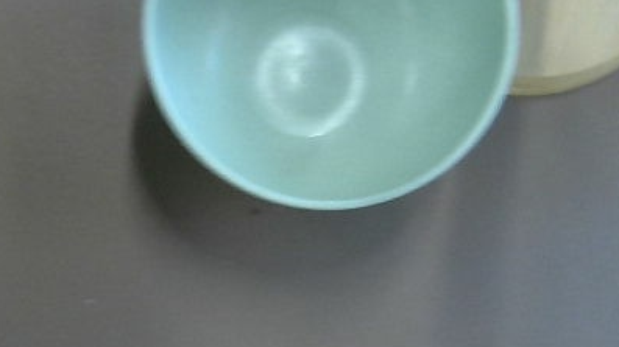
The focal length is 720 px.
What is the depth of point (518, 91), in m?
0.316
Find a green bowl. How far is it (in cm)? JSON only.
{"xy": [332, 36], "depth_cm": 30.7}
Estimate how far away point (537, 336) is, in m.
0.313
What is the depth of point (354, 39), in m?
0.303
